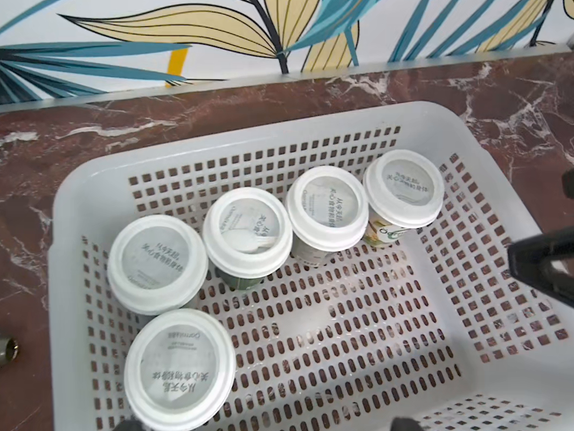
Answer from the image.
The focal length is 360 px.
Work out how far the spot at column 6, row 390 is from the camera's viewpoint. It's about 27.4 centimetres away.
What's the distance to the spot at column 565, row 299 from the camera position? Depth: 14.9 centimetres.
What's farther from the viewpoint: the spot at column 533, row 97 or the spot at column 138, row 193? The spot at column 533, row 97 is further.
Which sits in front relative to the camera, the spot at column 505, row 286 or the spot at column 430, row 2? The spot at column 505, row 286 is nearer the lens.
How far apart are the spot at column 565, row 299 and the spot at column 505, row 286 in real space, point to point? About 18.1 centimetres apart.
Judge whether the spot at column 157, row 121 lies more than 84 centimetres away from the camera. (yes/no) no
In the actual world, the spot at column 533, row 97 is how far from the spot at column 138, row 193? roughly 56.2 centimetres
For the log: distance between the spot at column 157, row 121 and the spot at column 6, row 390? Around 29.0 centimetres, point to point.
